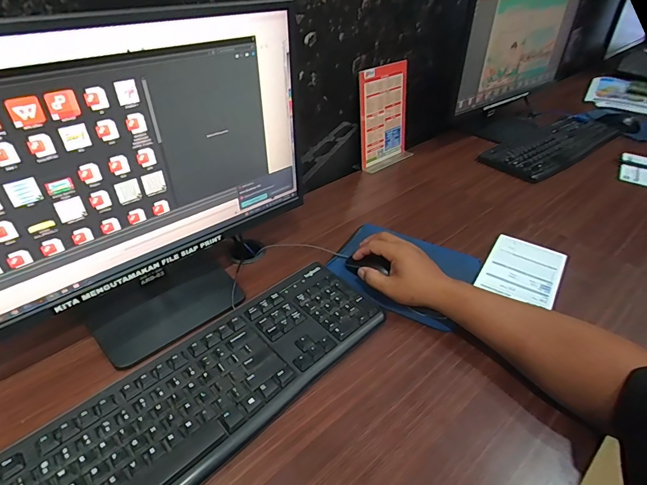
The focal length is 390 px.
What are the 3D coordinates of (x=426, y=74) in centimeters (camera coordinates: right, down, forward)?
(24.8, -40.3, 92.6)

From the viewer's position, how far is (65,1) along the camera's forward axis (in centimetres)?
43.0

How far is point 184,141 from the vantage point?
0.456 metres

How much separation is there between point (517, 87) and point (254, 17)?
3.058ft

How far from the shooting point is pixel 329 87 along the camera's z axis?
75.1 centimetres

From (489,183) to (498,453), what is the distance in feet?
2.173

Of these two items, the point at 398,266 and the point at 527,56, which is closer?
the point at 398,266

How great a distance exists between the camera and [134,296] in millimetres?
553

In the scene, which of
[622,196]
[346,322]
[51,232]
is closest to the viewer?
[51,232]

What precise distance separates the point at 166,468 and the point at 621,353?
46.8 centimetres

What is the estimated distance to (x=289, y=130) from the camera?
1.832ft

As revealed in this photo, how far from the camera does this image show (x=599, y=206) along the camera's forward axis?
32.65 inches

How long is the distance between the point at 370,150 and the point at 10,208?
27.01 inches

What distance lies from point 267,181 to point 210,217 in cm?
9.9

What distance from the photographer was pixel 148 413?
1.341 feet

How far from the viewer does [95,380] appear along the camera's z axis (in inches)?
18.24

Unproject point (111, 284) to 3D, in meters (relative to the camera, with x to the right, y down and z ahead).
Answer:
(-0.262, 0.052, 0.477)

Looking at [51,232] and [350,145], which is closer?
[51,232]

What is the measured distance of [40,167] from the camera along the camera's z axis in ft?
1.226

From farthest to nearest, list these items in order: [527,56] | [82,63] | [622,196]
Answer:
[527,56], [622,196], [82,63]

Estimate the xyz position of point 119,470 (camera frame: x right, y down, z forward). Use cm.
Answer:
(-19.3, 21.6, 36.5)

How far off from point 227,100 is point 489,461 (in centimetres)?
49.9

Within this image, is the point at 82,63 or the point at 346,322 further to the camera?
the point at 346,322
